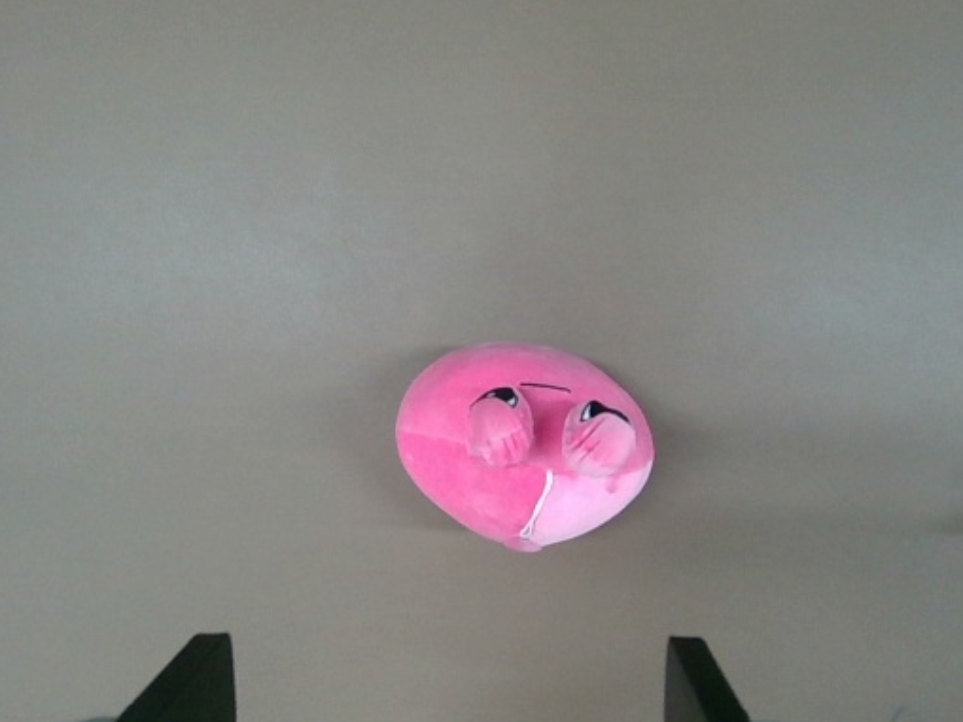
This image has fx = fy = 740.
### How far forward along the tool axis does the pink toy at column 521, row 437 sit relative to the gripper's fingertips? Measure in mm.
approx. 278 mm

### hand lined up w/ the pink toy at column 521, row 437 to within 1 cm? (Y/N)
N

